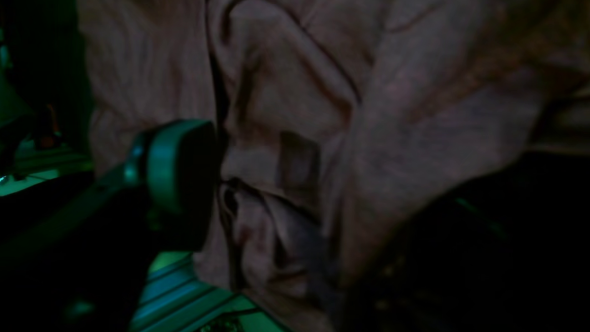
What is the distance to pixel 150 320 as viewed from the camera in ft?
0.957

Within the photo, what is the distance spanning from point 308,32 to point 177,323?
12.29 inches

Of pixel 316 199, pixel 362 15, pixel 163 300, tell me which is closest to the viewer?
pixel 362 15

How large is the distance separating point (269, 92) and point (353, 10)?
0.045 m

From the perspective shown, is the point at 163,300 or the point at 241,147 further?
the point at 163,300

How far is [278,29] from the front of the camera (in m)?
0.106

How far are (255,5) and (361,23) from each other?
0.044m

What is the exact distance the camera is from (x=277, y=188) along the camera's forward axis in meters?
0.130

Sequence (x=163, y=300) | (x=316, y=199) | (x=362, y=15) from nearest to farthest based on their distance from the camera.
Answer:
1. (x=362, y=15)
2. (x=316, y=199)
3. (x=163, y=300)

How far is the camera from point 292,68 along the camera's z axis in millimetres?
108

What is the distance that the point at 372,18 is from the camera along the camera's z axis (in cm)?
8.5

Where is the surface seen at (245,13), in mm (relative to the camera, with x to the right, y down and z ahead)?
(-19, -57, 114)

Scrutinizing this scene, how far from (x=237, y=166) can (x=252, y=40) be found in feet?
0.181

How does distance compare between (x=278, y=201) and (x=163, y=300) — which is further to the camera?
(x=163, y=300)

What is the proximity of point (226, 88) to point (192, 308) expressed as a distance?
262mm

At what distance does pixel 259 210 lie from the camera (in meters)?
0.140

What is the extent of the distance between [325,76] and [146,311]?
29.8cm

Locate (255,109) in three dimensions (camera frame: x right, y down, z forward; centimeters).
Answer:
(-1.7, -2.4, 12.8)

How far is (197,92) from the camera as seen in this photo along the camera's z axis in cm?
13.9

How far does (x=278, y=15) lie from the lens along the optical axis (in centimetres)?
10.4

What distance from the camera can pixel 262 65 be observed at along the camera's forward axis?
0.117 meters

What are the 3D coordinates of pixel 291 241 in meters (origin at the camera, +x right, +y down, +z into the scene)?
(-0.002, 0.031, 0.127)

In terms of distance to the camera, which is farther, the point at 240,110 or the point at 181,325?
the point at 181,325
